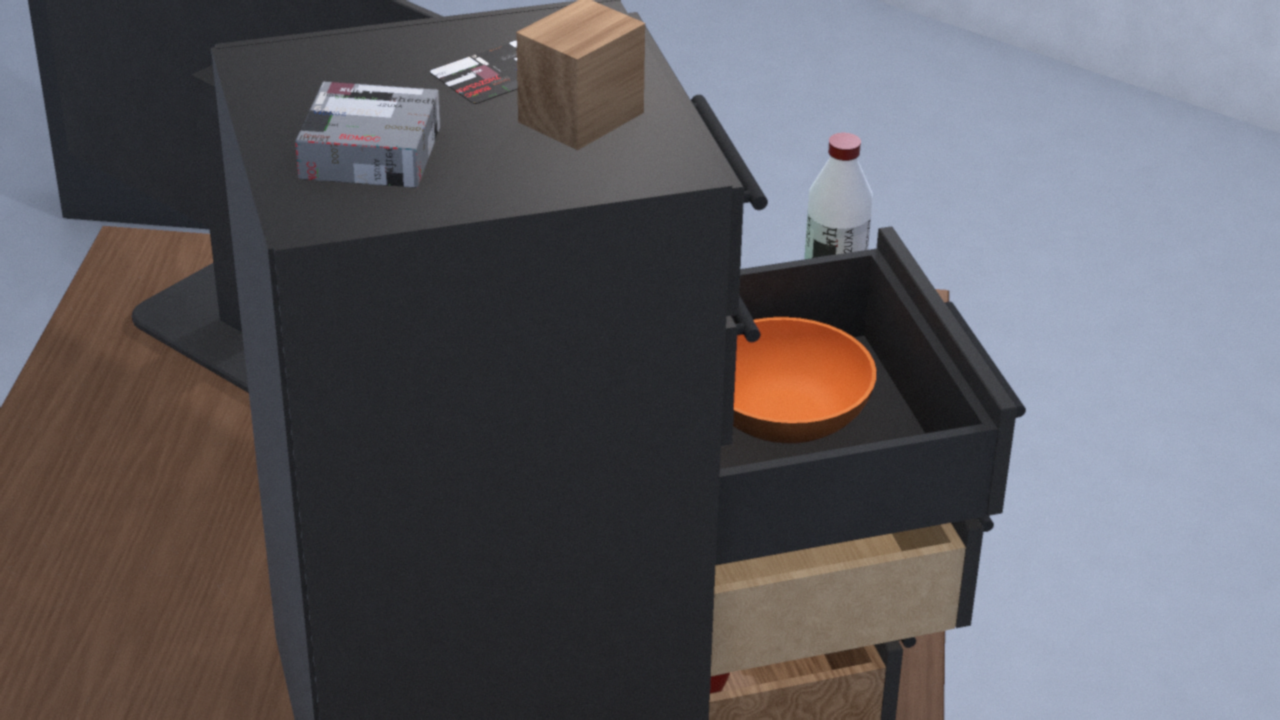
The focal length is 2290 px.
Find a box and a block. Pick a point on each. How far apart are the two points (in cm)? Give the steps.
Box: at (368, 134), depth: about 140.9 cm
Block: at (580, 73), depth: about 142.1 cm
Gap in the image plane: about 13.6 cm
Depth gap = 142.1 - 140.9 = 1.2 cm
Distance = sqrt(gap in the image plane^2 + depth gap^2) = sqrt(13.6^2 + 1.2^2) = 13.7 cm
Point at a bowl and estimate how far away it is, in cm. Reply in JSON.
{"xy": [799, 381], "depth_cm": 178.2}
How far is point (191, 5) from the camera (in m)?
2.06
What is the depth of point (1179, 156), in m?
4.20
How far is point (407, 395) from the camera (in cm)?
144.3
